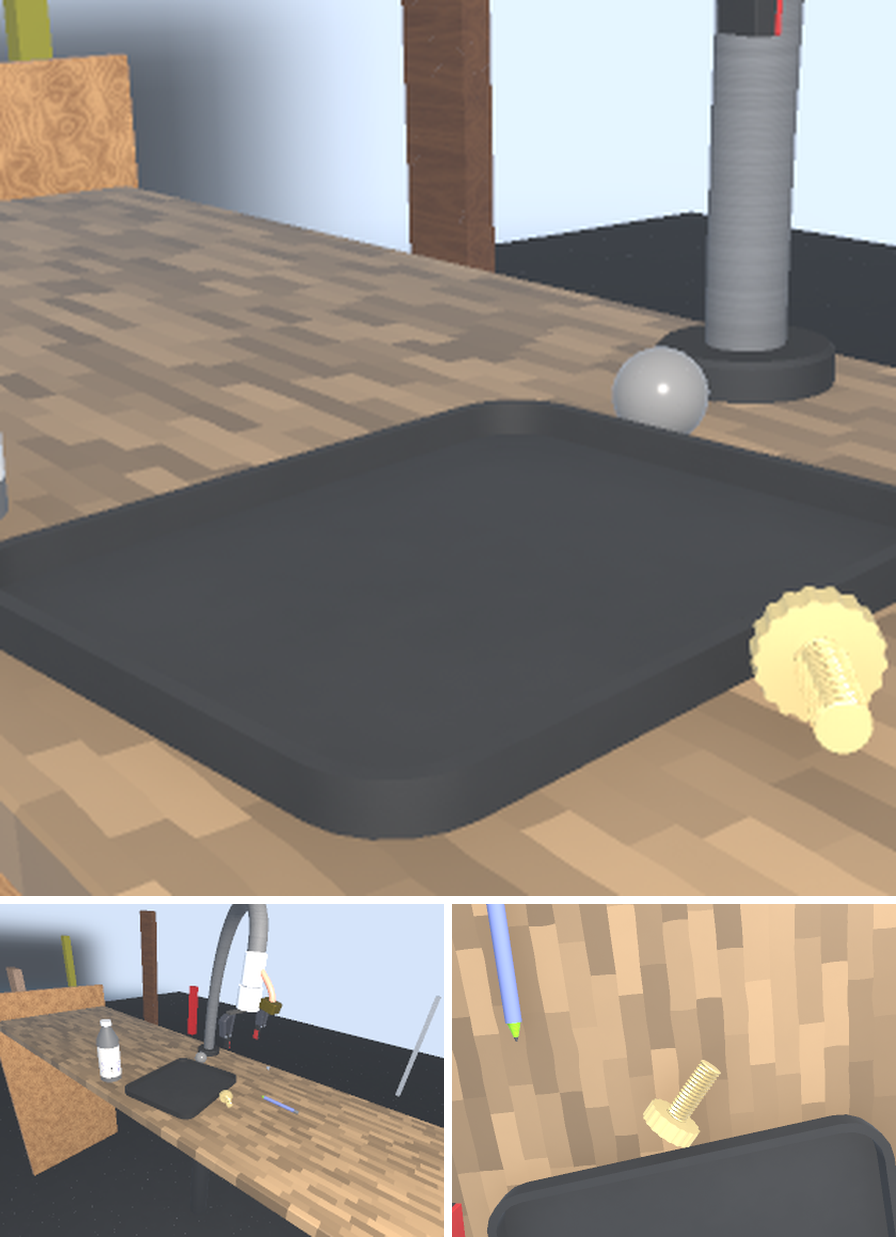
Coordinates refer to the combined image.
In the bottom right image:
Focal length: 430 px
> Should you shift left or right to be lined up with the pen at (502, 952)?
To center on the pen at (502, 952), the arm must translate left.
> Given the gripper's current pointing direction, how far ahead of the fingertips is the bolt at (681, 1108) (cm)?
The forward distance from the fingertips along the approach axis to the bolt at (681, 1108) is 17.6 centimetres.
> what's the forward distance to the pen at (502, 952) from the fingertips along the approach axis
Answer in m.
Along where the gripper points, the separation between its tips and the pen at (502, 952) is 0.186 metres.
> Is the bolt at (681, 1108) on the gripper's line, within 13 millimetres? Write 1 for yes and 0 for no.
0
